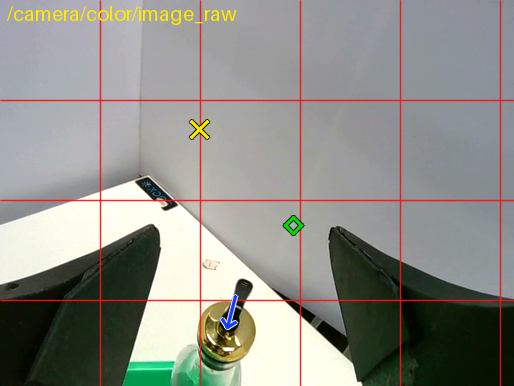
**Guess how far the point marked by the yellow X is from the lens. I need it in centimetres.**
55.9

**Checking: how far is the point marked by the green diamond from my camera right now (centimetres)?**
51.3

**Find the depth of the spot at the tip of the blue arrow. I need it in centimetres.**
16.5

